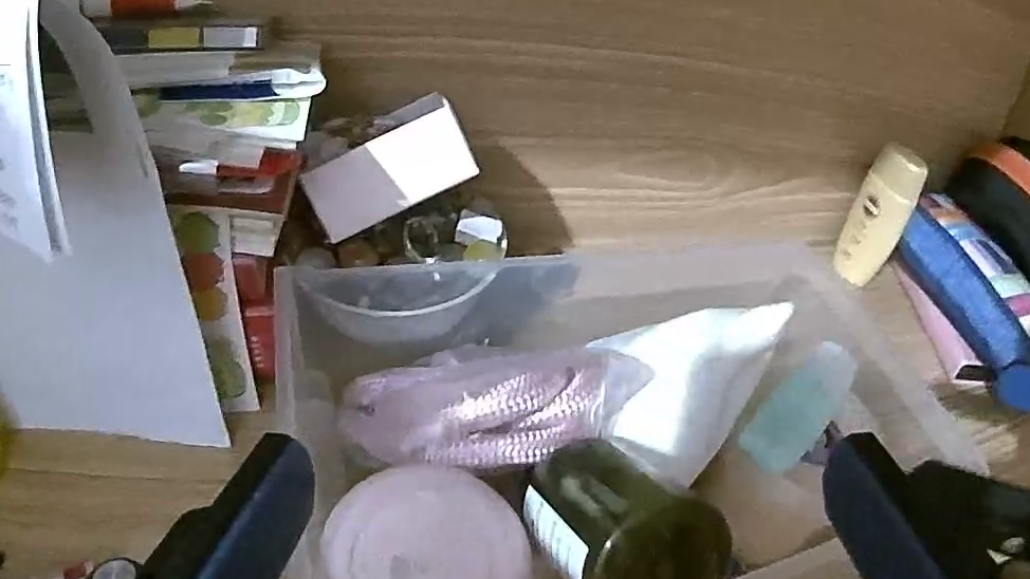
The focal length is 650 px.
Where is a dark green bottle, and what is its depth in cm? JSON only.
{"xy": [633, 544], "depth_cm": 13.7}
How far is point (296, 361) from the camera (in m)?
0.21
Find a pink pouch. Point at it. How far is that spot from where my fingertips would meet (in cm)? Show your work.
Where the fingertips would meet: pixel (568, 428), depth ≈ 13.1 cm
Pink pouch: pixel (485, 412), depth ≈ 18.3 cm
Forward = object depth - fingertip depth = 18.3 - 13.1 = 5.2 cm
Right of the fingertips ≈ -2.4 cm
Down from the fingertips ≈ 1.0 cm
Distance = √(forward² + right² + down²) = √(5.2² + (-2.4)² + 1.0²) = 5.8 cm
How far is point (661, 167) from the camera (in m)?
0.38
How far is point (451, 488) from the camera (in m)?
0.17
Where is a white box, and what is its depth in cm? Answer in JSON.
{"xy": [390, 169], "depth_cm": 25.8}
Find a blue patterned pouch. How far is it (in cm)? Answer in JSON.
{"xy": [982, 306], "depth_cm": 34.1}
